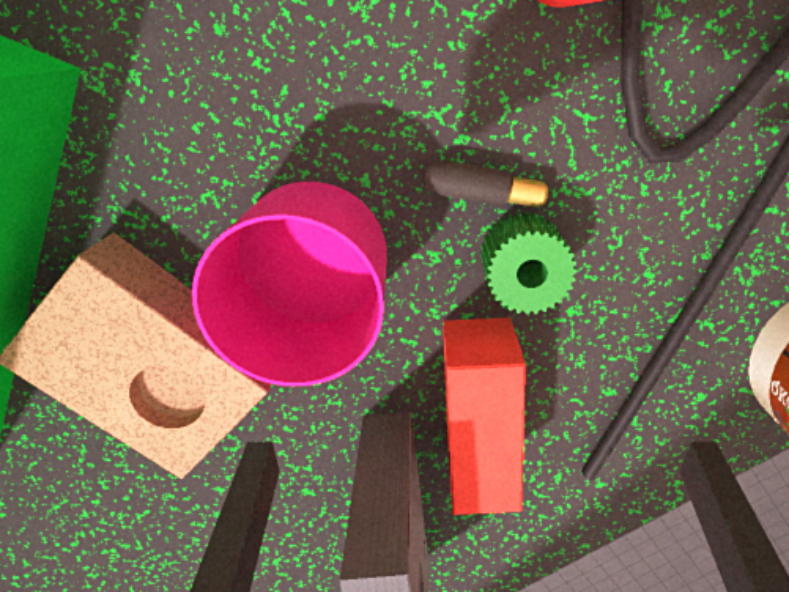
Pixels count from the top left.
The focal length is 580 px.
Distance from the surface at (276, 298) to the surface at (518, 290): 3.5 inches
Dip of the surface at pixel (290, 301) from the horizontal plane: 0°
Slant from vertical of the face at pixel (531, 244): 89°
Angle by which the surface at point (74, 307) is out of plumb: 90°
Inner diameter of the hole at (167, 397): 1.0 inches
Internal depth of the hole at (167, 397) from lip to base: 0.3 inches
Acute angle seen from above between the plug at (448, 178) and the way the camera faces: 86°
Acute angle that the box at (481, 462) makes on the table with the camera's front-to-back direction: 8°
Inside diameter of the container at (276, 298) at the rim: 2.1 inches
